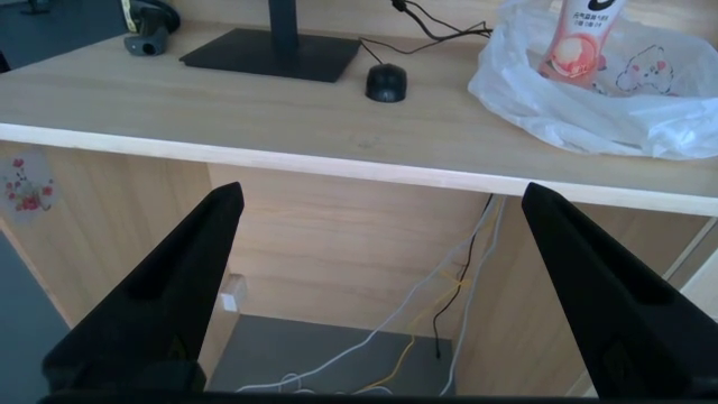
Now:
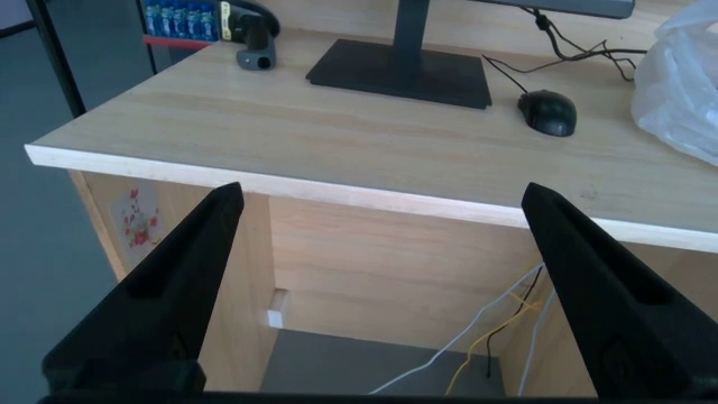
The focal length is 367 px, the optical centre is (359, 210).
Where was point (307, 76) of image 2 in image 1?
[182, 59]
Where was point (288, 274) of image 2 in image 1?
[242, 260]
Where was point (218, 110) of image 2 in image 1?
[81, 86]
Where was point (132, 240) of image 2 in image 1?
[20, 205]
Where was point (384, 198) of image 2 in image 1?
[179, 148]
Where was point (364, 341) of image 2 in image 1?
[319, 325]
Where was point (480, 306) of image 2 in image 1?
[423, 288]
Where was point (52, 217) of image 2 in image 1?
hidden
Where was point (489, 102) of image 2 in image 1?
[340, 76]
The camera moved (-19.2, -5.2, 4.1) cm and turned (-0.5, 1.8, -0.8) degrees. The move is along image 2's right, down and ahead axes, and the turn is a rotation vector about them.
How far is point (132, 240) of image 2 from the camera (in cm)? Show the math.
Same point in image 1: (20, 205)
Lens distortion: small
Without the rotation = (20, 205) rotated by (0.5, -1.8, 0.8) degrees = (-2, 197)
Parallax in x = -2 - 132 = -134 px
Pixels from centre = -2 - 359 = -361 px
Depth = (focal length * move right - pixels from centre * move ahead) / parallax = (367 * (-19.2) - (-361) * 4.1) / (-134) = (-7046.4 - (-1480.1)) / (-134) = -5566.3 / (-134) = 41.5 cm
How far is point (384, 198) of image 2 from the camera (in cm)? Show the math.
Same point in image 1: (179, 148)
Lens distortion: small
Without the rotation = (179, 148) rotated by (0.5, -1.8, 0.8) degrees = (165, 141)
Parallax in x = 165 - 384 = -219 px
Pixels from centre = 165 - 359 = -194 px
Depth = (focal length * move right - pixels from centre * move ahead) / parallax = (367 * (-19.2) - (-194) * 4.1) / (-219) = (-7046.4 - (-795.4)) / (-219) = -6251 / (-219) = 28.5 cm
